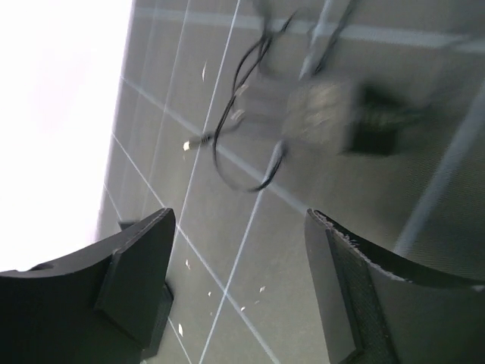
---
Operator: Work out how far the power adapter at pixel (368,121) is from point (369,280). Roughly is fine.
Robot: Just about 113 millimeters.
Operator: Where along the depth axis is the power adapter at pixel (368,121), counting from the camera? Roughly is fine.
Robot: 161 millimeters.
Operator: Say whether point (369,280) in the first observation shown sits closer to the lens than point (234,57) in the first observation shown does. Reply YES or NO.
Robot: YES
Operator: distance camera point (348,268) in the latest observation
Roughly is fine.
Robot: That's 86 millimeters.
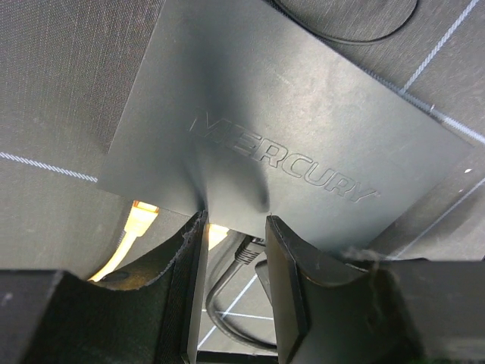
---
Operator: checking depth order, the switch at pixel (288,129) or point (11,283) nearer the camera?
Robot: Looks like point (11,283).
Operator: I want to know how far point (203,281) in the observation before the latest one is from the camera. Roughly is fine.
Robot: The depth is 290 millimeters.
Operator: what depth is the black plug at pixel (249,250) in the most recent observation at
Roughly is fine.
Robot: 188 millimeters from the camera.
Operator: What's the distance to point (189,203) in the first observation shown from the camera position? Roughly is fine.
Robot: 319 millimeters.
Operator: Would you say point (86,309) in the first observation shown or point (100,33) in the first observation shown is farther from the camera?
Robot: Point (100,33) in the first observation shown is farther.
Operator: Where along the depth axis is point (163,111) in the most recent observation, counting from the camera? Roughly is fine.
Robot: I'd say 114 millimeters.
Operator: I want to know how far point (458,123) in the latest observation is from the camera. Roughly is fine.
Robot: Roughly 169 millimeters from the viewpoint.
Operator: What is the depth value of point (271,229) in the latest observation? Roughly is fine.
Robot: Point (271,229) in the latest observation sits about 122 millimeters away.
